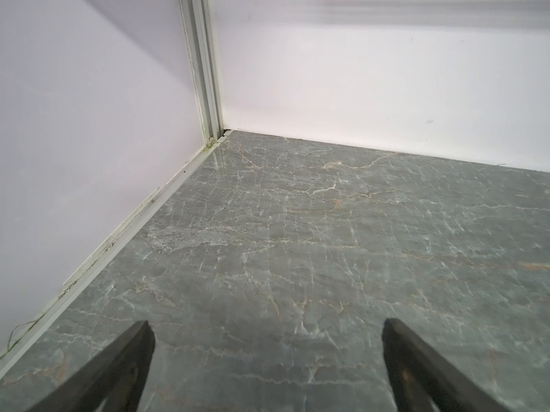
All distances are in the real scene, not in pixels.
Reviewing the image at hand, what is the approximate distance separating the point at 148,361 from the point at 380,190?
1.044 ft

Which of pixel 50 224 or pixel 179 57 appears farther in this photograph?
pixel 179 57

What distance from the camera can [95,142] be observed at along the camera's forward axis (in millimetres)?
269

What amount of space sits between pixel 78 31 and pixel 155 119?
13.0cm

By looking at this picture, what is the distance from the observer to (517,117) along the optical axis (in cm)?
35.6

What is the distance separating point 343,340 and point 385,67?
36.5 centimetres

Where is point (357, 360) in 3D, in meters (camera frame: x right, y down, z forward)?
(0.062, 0.109, 0.180)

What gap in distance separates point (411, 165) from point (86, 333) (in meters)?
0.45

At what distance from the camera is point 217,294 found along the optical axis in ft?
0.70

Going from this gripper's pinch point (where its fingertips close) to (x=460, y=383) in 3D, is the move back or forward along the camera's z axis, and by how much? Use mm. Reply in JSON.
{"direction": "back", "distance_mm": 30}

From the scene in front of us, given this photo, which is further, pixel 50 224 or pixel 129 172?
pixel 129 172

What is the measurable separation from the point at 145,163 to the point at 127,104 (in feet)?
0.27

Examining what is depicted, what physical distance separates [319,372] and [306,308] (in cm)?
4.6

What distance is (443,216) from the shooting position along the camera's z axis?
29.3 cm

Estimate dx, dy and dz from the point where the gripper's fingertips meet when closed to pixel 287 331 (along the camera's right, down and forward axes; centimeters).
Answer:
(1.6, 4.7, 9.8)

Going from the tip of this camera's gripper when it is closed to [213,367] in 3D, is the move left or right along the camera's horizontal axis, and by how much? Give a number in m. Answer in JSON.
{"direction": "left", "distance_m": 0.040}

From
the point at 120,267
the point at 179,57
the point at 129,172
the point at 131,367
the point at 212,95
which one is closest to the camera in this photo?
the point at 131,367

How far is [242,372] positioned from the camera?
0.561ft

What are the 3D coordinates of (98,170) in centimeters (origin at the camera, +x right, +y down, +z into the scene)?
(-22.3, -4.2, 27.7)

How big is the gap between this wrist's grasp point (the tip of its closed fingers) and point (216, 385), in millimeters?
106

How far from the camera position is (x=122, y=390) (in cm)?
8.0

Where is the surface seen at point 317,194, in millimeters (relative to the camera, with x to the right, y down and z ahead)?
(57, -15, 322)

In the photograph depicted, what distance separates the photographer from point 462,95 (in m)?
0.36

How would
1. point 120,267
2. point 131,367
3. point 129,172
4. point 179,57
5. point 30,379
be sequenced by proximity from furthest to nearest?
point 179,57 → point 129,172 → point 120,267 → point 30,379 → point 131,367

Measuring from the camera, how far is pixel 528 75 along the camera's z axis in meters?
0.33

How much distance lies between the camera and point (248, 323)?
0.20 meters
